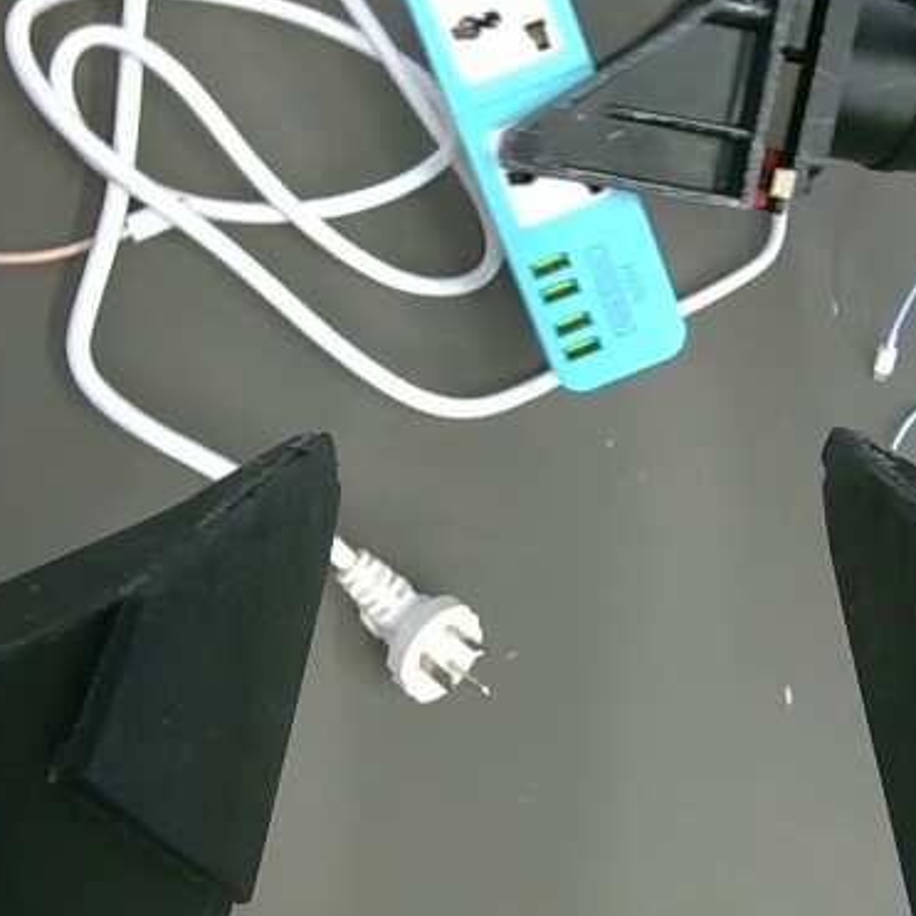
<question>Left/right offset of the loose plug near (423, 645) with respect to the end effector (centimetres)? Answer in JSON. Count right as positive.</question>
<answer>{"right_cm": -4.9}</answer>
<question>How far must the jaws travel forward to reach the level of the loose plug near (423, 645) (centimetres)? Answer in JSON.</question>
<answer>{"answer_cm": 4.1}</answer>
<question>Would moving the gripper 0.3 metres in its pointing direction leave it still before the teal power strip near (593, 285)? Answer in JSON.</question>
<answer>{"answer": false}</answer>
